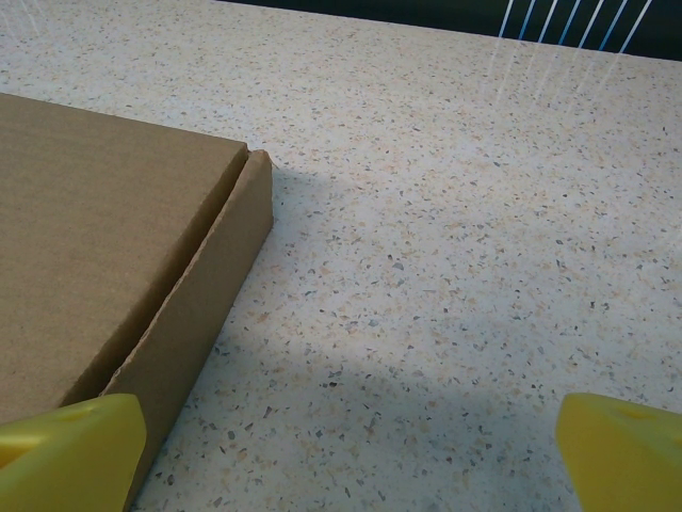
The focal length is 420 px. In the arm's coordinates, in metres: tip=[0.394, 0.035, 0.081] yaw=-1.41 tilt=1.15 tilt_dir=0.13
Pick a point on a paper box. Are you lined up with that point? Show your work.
Paper box: at (96, 234)
Going straight down, the gripper lands at: (337, 485)
Gap right in the picture ~ -0.087 m
Gap up in the picture ~ 0.066 m
Picture right, in the arm's axes = (cos(yaw), sin(yaw)) = (cos(-1.41), sin(-1.41)) = (0.160, -0.987)
Picture up, in the arm's axes = (-sin(yaw), cos(yaw)) = (0.987, 0.160)
Move = gap right * picture right + gap up * picture up = -0.087 * (0.160, -0.987) + 0.066 * (0.987, 0.160) = (0.051, 0.096) m
Goal = tip + move = (0.394, 0.035) + (0.051, 0.096) = (0.445, 0.131) m
Distance to move = sqrt(0.051**2 + 0.096**2) = 0.109 m
Lined up (within 0.02 m)? 0.109 >= 0.02, so no
